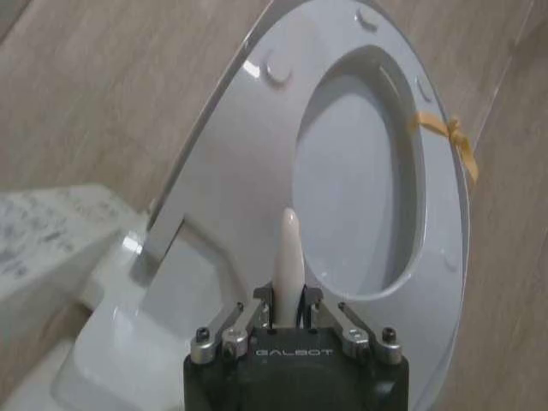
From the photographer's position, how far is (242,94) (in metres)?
0.299

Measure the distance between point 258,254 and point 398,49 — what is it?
36.5 centimetres

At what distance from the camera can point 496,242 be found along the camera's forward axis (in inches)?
26.75

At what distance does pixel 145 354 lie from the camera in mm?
276

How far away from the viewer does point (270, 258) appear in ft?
1.034

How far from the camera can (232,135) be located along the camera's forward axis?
295mm

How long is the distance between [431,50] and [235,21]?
606mm

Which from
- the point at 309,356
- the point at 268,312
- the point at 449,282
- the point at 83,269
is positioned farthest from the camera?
the point at 449,282

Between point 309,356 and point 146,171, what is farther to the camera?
point 146,171

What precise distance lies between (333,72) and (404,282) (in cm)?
24.1

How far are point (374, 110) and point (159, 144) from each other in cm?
40.3

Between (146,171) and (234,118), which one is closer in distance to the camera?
(234,118)

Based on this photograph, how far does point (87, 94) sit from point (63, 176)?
0.389 feet

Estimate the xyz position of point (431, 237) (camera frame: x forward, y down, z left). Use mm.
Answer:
(375, 28, -215)

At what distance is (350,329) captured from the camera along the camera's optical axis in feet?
0.410

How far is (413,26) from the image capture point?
0.809m

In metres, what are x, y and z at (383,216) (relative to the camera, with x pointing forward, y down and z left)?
(0.445, 0.008, -0.176)

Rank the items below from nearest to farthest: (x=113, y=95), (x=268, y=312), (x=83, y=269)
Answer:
(x=268, y=312)
(x=83, y=269)
(x=113, y=95)

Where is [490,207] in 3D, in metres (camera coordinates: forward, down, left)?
(0.739, -0.005, -0.587)

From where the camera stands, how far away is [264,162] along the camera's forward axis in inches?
11.88

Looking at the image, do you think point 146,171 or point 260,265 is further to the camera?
point 146,171

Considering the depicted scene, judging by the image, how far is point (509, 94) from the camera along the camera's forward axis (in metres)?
0.867

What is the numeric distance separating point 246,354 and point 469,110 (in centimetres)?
102.4
